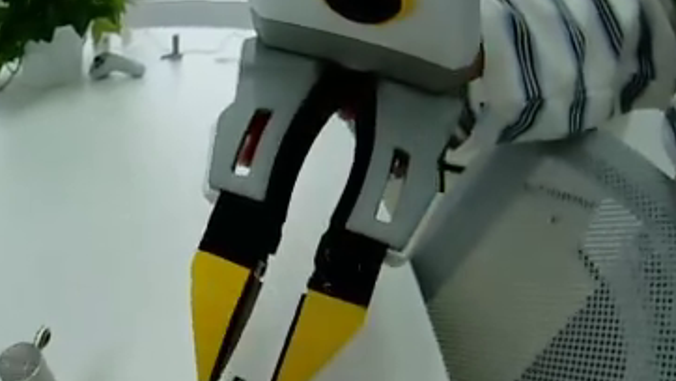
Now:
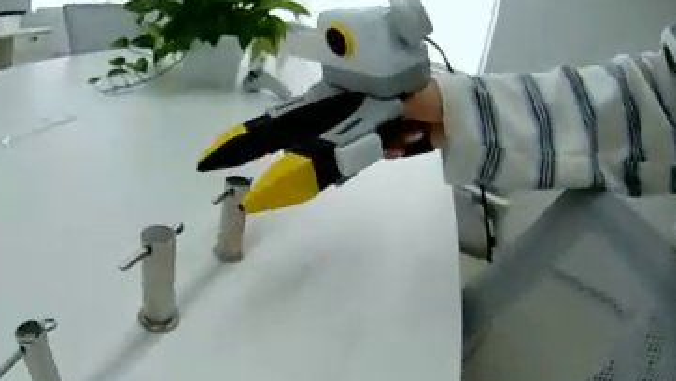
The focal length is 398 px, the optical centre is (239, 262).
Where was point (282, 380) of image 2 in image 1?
out of view
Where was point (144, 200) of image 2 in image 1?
[8, 264]
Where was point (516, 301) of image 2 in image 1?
[478, 250]
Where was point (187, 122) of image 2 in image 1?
[38, 138]
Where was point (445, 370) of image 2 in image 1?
[431, 367]
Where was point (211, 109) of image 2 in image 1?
[62, 113]
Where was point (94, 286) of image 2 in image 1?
out of view
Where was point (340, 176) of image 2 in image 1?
moved
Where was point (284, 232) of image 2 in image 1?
[184, 249]
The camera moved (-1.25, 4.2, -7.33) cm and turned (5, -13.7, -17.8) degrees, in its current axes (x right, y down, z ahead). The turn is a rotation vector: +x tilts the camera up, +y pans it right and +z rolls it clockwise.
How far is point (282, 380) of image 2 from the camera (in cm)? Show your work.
In image 1: out of view, so can't triangulate
Estimated depth ≈ 22.6 cm
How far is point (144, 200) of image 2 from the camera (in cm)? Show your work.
In image 1: (8, 264)
Lens distortion: too large to triangulate
Estimated depth ≈ 37.4 cm
